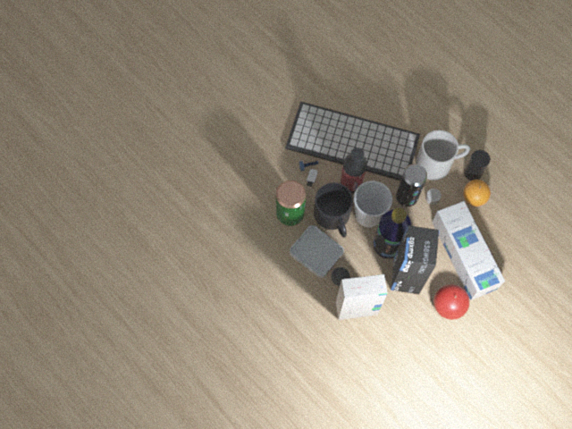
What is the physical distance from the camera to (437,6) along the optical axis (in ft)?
7.039

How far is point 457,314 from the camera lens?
179.6 cm

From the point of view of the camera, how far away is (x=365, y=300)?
1718 millimetres

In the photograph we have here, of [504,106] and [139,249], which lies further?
[504,106]

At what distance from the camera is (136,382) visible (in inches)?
70.61

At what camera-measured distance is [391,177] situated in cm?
196.3

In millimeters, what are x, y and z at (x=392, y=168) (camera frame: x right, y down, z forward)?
(252, -109, 1961)

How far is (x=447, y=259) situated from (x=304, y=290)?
0.336 m

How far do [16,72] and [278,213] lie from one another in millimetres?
761

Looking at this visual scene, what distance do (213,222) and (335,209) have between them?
0.286 metres

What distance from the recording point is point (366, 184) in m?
1.858

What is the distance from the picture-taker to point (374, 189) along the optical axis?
188.2 cm

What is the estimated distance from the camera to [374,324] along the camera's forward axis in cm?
184.3

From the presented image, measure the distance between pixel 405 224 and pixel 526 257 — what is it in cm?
34.1

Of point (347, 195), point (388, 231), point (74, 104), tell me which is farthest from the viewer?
point (74, 104)

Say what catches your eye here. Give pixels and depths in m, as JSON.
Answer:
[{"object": "cup", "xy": [372, 203], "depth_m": 1.936}, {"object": "bottle", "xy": [391, 232], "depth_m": 1.765}]

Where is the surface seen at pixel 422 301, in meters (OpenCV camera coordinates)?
(0.305, 0.195, 1.863)

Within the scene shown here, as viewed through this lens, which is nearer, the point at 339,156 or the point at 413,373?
the point at 413,373
